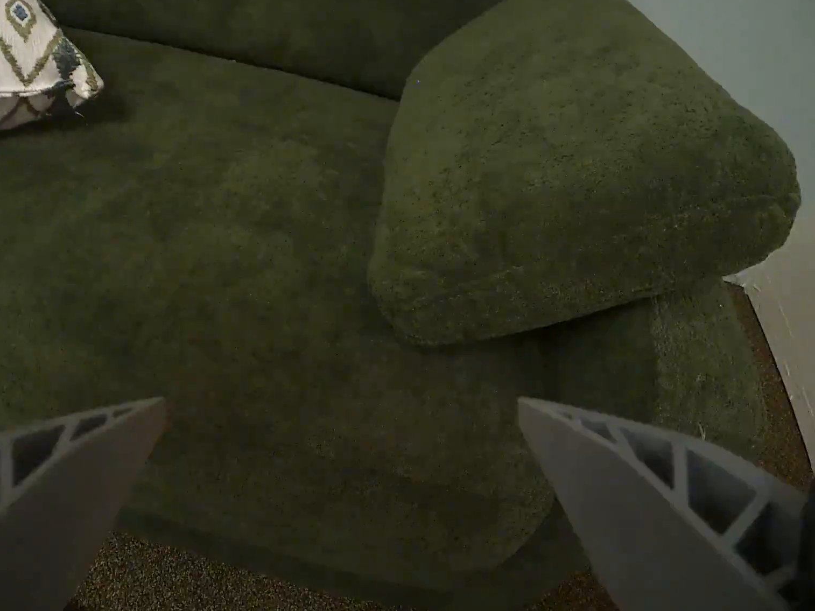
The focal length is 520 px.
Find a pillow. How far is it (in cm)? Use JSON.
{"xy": [569, 167], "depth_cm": 31.9}
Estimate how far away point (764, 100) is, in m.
1.07
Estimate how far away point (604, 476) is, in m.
0.08
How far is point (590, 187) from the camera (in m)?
0.31
